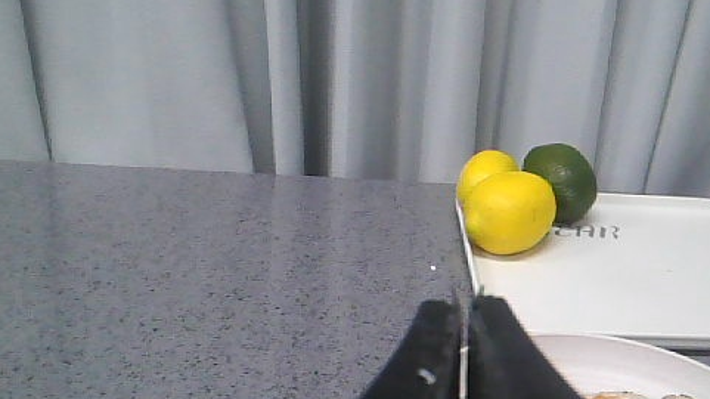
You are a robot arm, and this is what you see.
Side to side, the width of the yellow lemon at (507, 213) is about 2.9 in.
